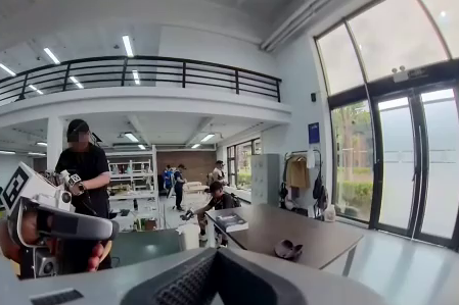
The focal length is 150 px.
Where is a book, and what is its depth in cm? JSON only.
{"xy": [233, 221], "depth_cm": 120.5}
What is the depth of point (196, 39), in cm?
320.3
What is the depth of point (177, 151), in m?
5.960
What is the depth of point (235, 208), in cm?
174.8
